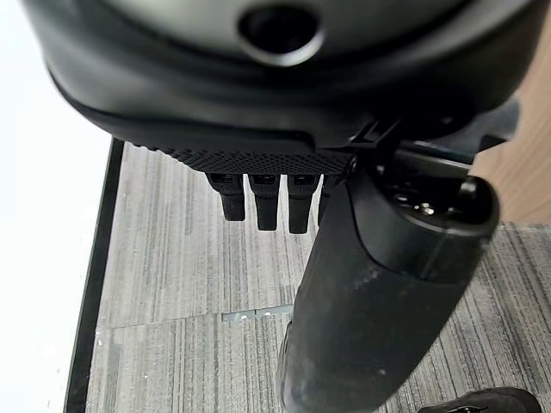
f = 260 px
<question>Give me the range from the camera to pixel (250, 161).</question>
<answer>The estimated depth of pixel (250, 161) from the camera is 8.6 centimetres.</answer>
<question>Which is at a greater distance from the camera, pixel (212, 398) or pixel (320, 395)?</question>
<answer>Of pixel (212, 398) and pixel (320, 395), the one with the larger depth is pixel (212, 398).</answer>
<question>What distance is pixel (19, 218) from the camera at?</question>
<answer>The distance from the camera to pixel (19, 218) is 54.6 centimetres.</answer>
